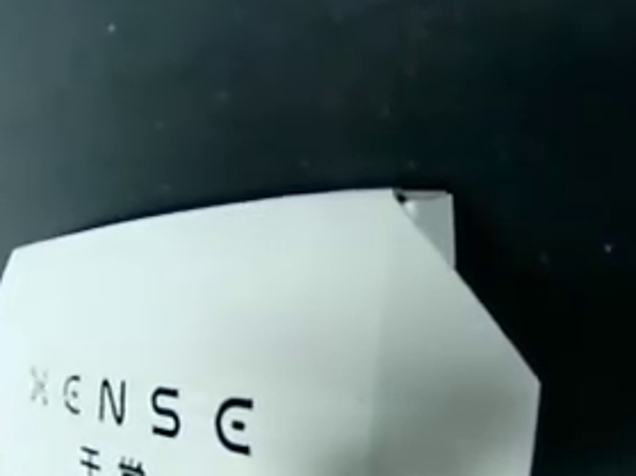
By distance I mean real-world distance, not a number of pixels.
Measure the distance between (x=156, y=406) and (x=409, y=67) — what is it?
0.135m

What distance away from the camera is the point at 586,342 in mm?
128

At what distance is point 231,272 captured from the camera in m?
0.143

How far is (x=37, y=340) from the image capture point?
192 mm

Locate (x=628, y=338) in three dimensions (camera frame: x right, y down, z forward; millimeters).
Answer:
(94, 25, 121)

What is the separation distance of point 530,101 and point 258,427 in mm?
122

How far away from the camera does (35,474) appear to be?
0.173m

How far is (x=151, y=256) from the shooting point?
16.4 centimetres

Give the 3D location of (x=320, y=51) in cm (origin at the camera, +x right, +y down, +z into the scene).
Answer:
(0.0, -6.5, 15.5)

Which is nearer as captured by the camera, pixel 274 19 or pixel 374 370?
pixel 374 370

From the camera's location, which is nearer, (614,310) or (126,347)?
(614,310)

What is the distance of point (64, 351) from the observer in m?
0.178

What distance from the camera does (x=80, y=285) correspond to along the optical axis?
183 mm

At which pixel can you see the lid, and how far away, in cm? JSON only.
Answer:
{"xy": [251, 408], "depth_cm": 12.7}

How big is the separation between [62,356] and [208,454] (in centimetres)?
9.1

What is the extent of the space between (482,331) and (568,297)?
0.035m

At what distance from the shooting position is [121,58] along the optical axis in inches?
7.81

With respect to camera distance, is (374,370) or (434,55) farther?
(434,55)
